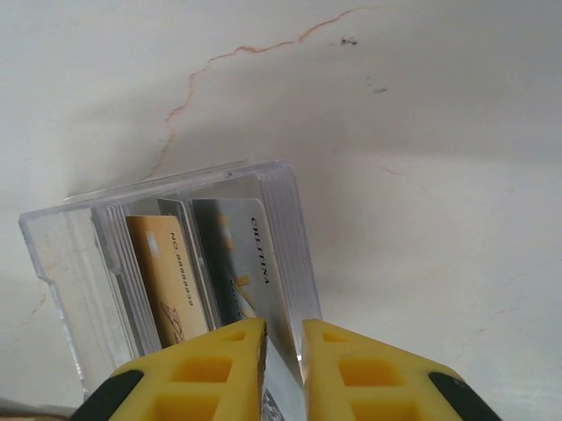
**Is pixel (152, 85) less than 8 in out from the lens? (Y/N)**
Y

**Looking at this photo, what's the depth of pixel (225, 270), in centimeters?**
roughly 12.0 cm

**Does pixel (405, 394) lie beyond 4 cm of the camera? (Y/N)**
Y

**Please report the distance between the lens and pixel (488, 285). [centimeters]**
roughly 15.4 cm

